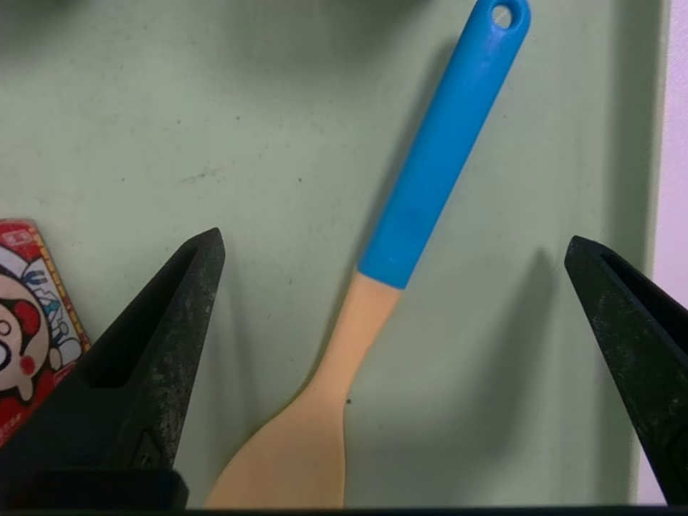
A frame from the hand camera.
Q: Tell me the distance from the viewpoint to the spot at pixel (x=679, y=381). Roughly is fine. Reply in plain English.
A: Along the camera's viewing axis, the spot at pixel (x=679, y=381) is 8 centimeters out.
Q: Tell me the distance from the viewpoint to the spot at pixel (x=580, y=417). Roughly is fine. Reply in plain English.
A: Along the camera's viewing axis, the spot at pixel (x=580, y=417) is 14 centimeters out.
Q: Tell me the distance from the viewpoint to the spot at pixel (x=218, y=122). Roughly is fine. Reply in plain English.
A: Along the camera's viewing axis, the spot at pixel (x=218, y=122) is 13 centimeters out.
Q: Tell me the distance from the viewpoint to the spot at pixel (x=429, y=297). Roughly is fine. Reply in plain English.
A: Along the camera's viewing axis, the spot at pixel (x=429, y=297) is 14 centimeters out.
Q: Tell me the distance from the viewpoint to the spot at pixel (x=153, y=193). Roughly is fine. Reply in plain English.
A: Along the camera's viewing axis, the spot at pixel (x=153, y=193) is 13 centimeters out.
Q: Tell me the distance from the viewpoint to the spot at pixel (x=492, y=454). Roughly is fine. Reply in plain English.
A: Along the camera's viewing axis, the spot at pixel (x=492, y=454) is 14 centimeters out.
